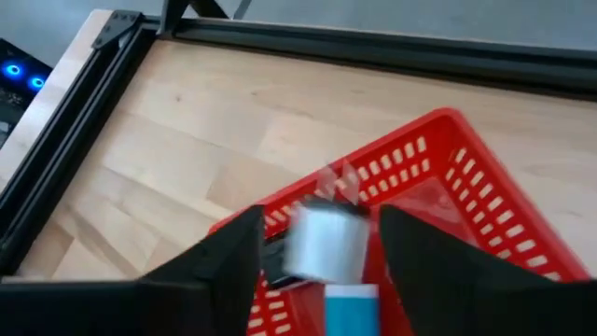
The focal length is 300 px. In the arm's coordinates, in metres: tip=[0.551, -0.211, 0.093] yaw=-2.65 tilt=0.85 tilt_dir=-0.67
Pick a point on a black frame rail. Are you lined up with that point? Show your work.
Black frame rail: pixel (529, 69)
Going straight down, the gripper lands at: (362, 240)
Error right in the image ~ 0.104 m
Error up in the image ~ 0.102 m
Image right, in the arm's axes = (cos(yaw), sin(yaw)) = (cos(-2.65), sin(-2.65)) = (-0.882, -0.472)
Image up, in the arm's axes = (-sin(yaw), cos(yaw)) = (0.472, -0.882)
Move = error right * image right + error up * image up = 0.104 * (-0.882, -0.472) + 0.102 * (0.472, -0.882) = (-0.044, -0.139) m
Goal = tip + move = (0.551, -0.211) + (-0.044, -0.139) = (0.507, -0.350) m
Distance to move = sqrt((-0.044)**2 + (-0.139)**2) = 0.146 m
Lined up (within 0.02 m)? 0.146 >= 0.02, so no
